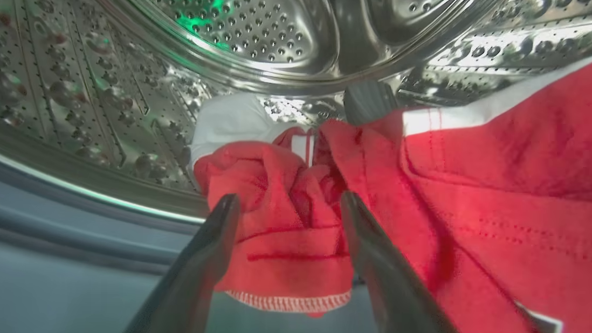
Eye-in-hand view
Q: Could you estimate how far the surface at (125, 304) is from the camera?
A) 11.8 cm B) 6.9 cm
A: A
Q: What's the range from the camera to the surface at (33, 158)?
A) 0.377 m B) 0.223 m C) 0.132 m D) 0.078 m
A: C
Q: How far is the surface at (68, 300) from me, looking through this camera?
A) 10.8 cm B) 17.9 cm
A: A
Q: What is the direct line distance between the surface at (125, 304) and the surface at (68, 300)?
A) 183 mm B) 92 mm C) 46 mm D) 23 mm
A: D
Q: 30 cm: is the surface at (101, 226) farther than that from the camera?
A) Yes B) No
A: B
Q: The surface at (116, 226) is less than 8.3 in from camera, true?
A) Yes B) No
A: A
